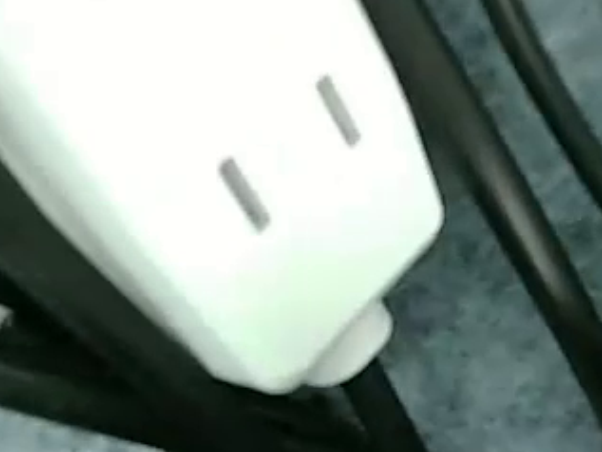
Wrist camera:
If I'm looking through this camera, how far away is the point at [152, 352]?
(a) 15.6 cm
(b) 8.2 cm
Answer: b
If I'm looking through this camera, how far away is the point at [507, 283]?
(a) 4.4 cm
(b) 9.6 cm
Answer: b
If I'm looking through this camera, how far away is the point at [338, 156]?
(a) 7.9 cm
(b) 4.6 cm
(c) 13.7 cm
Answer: a
